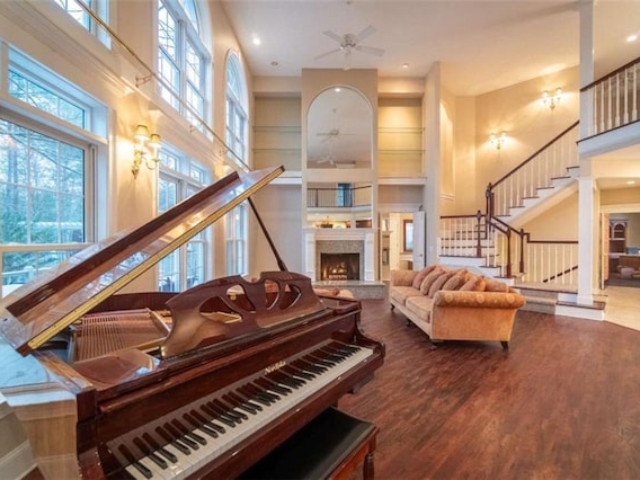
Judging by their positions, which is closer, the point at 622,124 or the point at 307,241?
the point at 622,124

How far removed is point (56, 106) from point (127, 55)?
84 cm

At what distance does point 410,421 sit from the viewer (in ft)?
7.15

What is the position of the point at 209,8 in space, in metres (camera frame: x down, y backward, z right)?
(-3.50, -4.68, -1.67)

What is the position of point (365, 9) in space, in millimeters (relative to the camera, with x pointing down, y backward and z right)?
(-3944, -5225, 791)

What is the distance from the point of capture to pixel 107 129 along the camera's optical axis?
2498 millimetres

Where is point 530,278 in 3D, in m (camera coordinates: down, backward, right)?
(0.83, -6.42, 4.51)

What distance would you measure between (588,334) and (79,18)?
6487 millimetres

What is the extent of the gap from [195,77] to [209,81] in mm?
312

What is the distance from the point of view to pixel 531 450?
1.89 m

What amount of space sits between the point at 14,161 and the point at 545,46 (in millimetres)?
8430

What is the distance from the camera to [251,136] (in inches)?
299

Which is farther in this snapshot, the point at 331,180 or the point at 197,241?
the point at 331,180

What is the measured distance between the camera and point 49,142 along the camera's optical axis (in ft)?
7.04

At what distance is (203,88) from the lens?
4.77 metres

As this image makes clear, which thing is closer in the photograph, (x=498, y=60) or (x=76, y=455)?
(x=76, y=455)

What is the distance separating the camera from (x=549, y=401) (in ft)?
7.98

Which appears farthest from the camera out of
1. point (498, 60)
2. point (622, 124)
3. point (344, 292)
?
point (498, 60)

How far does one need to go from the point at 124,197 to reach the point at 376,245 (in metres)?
5.32

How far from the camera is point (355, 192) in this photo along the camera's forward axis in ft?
25.3

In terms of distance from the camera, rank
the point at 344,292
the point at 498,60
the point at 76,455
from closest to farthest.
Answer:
the point at 76,455
the point at 344,292
the point at 498,60

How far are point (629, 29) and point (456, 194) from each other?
13.6 feet

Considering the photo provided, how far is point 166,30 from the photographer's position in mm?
3756
